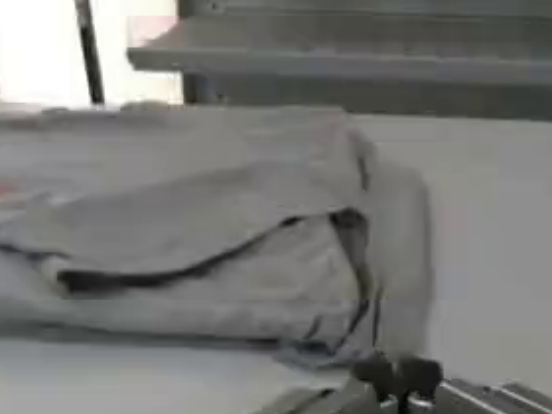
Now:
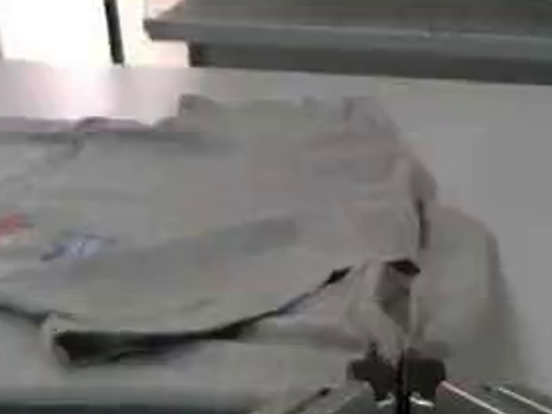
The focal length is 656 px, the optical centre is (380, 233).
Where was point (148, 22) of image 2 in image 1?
[132, 51]
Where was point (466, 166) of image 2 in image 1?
[473, 238]
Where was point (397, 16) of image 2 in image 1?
[402, 41]
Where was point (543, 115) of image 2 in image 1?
out of view
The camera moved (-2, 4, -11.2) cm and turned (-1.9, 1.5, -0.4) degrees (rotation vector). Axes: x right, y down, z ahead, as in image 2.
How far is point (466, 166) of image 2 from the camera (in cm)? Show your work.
In image 1: (473, 238)
Lens distortion: small
Without the rotation = (473, 238) rotated by (1.9, -1.5, 0.4) degrees = (456, 217)
Shift in y = 217 − 166 = 51 px
Pixels from centre = 217 − 233 = -16 px
Depth = (focal length × move down − pixels from centre × move ahead) ÷ shift = (656 × 4 − (-16) × (-11.2)) ÷ 51 = (2624 − 179.2) ÷ 51 = 2444.8 ÷ 51 = 47.9 cm
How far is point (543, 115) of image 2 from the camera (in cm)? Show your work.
In image 1: out of view, so can't triangulate
Depth ≈ 60.5 cm
